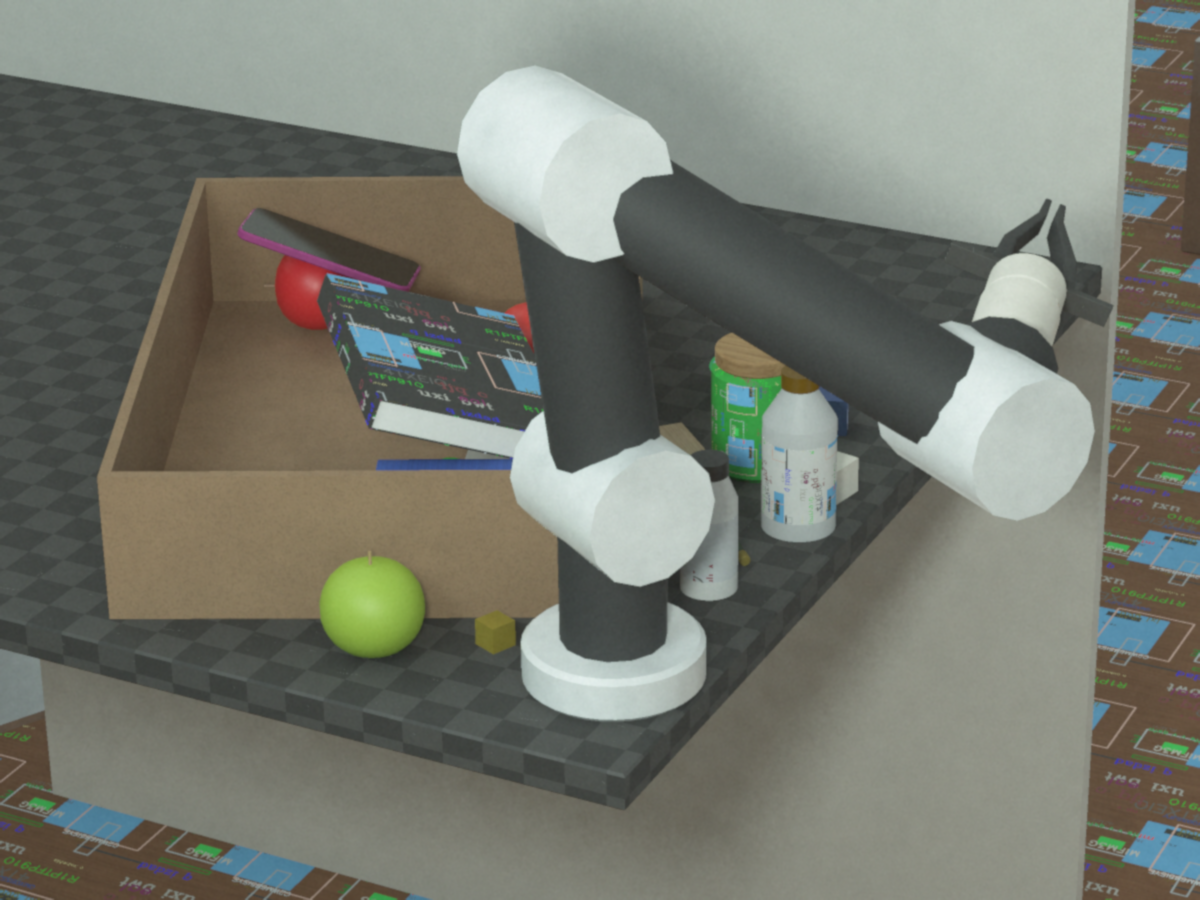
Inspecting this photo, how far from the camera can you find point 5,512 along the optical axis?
8.919 feet

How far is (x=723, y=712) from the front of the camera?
3.554 m

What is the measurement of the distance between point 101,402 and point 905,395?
0.897 meters

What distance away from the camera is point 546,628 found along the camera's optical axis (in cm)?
246.4

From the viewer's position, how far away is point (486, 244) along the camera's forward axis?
10.030 feet

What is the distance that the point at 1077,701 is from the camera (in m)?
3.347

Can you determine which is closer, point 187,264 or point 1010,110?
point 187,264

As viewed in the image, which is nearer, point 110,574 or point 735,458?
point 110,574

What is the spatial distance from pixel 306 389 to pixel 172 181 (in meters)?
0.526

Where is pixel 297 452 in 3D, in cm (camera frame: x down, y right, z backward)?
(0.2, -25.1, -280.3)

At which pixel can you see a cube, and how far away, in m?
(495, 632), 2.495 m

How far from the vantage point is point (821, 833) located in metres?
3.560

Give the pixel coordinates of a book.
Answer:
(433, 366)

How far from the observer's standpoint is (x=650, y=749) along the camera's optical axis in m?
2.380

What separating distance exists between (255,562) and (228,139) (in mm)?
1021

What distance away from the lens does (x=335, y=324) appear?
2.688 metres

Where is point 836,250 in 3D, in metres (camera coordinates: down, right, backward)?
(-0.188, 0.222, -3.181)

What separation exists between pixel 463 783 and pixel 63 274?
880 millimetres

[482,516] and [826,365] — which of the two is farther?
[482,516]
